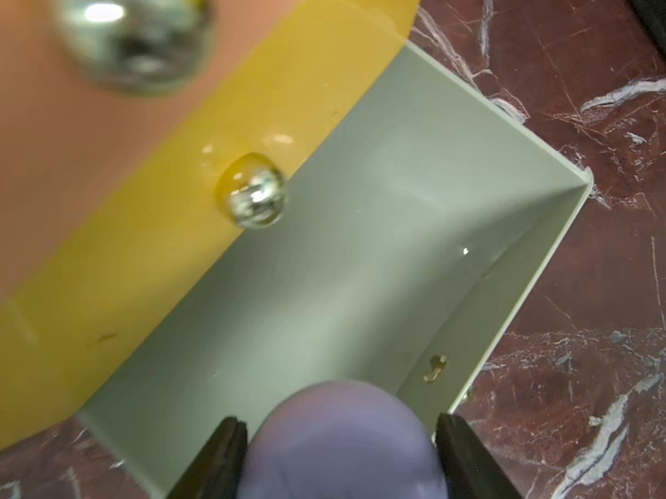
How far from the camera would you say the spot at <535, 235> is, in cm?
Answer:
roughly 19.5 centimetres
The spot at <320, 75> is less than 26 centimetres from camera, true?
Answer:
yes
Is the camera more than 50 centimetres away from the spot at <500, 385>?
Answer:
no
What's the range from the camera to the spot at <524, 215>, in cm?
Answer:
roughly 20.7 centimetres
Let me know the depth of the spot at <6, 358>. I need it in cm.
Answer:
roughly 9.0 centimetres
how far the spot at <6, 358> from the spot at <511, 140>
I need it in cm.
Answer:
roughly 20.4 centimetres
